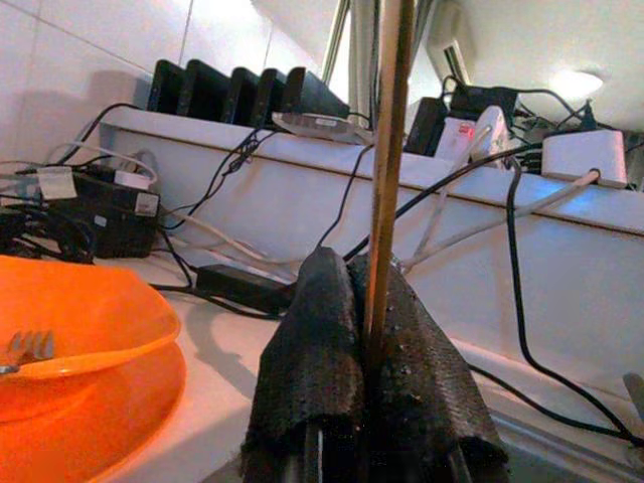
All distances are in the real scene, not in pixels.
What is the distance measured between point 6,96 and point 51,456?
2.064 ft

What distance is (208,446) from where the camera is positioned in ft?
0.809

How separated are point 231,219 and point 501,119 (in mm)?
386

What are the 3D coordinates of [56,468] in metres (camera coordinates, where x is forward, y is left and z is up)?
(0.195, 0.128, -0.112)

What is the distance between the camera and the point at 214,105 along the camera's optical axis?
2.394 ft

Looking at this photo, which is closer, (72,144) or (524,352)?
(524,352)

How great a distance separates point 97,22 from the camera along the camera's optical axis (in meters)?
0.691

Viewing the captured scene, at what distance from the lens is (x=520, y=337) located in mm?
363

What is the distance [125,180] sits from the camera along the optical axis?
0.598 metres

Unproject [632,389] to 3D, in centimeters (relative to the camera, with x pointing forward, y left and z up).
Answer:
(32.4, -25.3, -12.3)

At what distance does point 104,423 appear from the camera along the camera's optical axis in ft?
0.768

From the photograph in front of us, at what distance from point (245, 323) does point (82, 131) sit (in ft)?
1.644

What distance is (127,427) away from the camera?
0.233m

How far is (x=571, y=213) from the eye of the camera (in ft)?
1.308

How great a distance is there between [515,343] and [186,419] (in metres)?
0.339

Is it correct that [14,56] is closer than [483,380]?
No

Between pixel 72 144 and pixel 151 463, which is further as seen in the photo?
pixel 72 144
